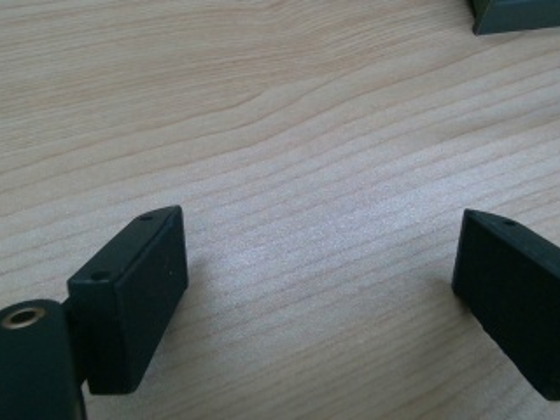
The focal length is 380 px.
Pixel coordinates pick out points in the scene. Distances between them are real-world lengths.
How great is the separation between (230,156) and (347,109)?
4.7 centimetres

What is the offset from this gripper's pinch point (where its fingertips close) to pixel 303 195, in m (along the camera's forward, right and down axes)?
(0.011, -0.003, -0.012)

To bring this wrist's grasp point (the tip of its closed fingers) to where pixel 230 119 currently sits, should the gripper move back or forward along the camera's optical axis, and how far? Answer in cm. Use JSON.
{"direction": "forward", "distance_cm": 2.5}

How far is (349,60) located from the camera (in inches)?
5.97

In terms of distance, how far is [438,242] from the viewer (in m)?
0.117

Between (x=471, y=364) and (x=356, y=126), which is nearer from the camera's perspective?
(x=471, y=364)

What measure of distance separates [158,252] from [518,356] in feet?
0.236

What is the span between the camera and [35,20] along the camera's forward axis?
16.4cm

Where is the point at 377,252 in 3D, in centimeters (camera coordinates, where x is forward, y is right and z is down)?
(11.6, 3.0, 1.3)

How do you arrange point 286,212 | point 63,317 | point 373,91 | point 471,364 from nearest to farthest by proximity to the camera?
1. point 63,317
2. point 471,364
3. point 286,212
4. point 373,91

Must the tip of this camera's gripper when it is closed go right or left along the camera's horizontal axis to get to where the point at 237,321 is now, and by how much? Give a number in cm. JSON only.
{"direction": "left", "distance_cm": 2.3}

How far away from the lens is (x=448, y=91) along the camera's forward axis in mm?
144

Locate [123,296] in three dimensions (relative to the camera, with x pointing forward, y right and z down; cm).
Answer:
(6.5, -2.7, 1.5)

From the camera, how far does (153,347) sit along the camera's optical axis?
0.253ft

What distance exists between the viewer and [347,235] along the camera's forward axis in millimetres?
118

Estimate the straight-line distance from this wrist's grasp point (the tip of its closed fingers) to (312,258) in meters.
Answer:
0.007

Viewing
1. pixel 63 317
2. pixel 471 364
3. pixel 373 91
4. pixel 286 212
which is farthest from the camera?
pixel 373 91

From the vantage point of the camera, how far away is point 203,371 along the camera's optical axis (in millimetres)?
100

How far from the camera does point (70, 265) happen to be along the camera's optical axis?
114 millimetres

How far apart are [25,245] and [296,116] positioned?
0.322ft

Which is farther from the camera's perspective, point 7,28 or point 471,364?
point 7,28

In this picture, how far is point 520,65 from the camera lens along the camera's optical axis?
0.491ft

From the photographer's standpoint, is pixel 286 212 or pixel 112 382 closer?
pixel 112 382

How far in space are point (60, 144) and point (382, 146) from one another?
0.371 feet

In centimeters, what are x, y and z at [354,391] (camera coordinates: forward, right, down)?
(9.8, 1.9, 4.7)

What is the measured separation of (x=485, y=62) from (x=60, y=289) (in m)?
0.173

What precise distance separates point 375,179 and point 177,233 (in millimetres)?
69
